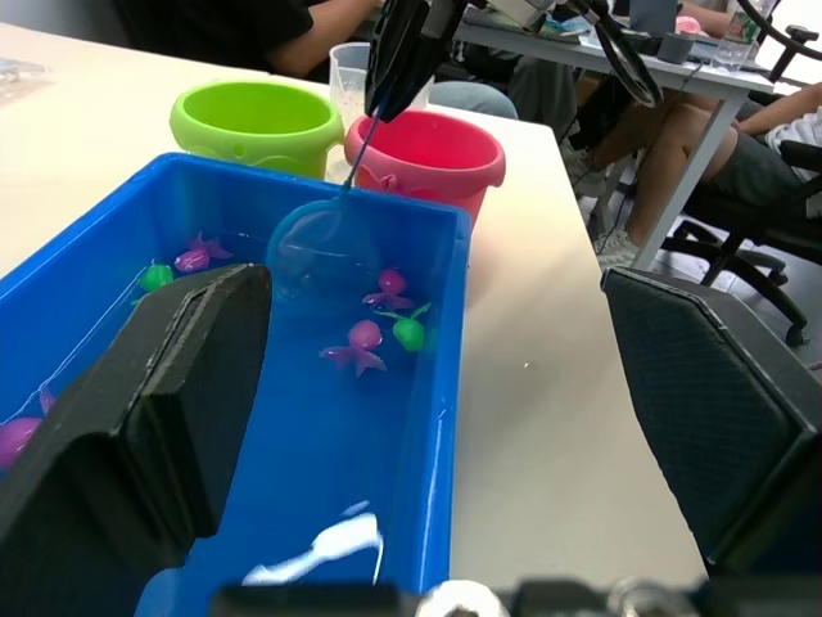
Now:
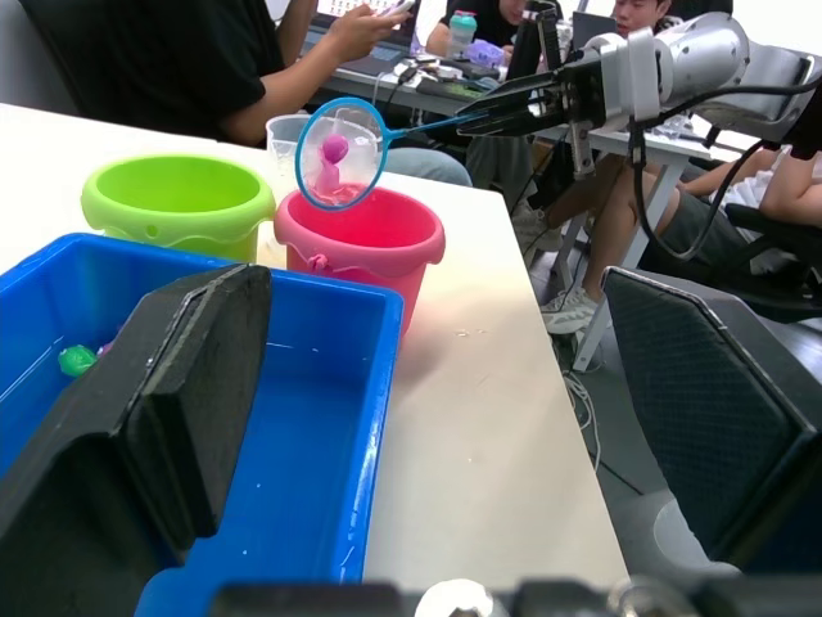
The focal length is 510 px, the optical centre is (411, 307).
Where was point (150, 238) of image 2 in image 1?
[237, 157]
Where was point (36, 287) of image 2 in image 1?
[145, 199]
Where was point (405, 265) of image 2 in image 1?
[470, 186]
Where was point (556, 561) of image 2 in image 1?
[606, 450]
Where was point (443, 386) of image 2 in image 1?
[500, 303]
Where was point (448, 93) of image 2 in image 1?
[495, 23]
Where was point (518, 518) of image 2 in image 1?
[571, 415]
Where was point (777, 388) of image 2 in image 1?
on the gripper
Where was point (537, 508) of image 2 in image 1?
[589, 408]
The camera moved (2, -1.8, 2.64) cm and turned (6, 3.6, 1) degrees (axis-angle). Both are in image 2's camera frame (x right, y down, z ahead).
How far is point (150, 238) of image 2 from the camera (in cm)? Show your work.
Match in image 1: (237, 157)
Lens distortion: small
With the camera's turn undone = (237, 157) rotated by (-6, -3.6, -1) degrees = (203, 214)
Disparity in x = 203 - 150 = 53 px
Pixels from centre = 203 - 411 = -208 px
Depth = (focal length · move right - pixels from centre · move ahead) / disparity = (510 · 2 - (-208) · 2.64) / 53 = (1020 - (-549.12)) / 53 = 1569.12 / 53 = 29.6 cm
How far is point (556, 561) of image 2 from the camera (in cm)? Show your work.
Match in image 1: (606, 450)
Lens distortion: small
With the camera's turn undone = (606, 450) rotated by (-6, -3.6, -1) degrees = (579, 502)
Disparity in y = 502 - 561 = -59 px
Pixels from centre = 502 - 307 = 195 px
Depth = (focal length · move down - pixels from centre · move ahead) / disparity = (510 · (-1.8) - 195 · 2.64) / (-59) = (-918 - 514.8) / (-59) = -1432.8 / (-59) = 24.3 cm
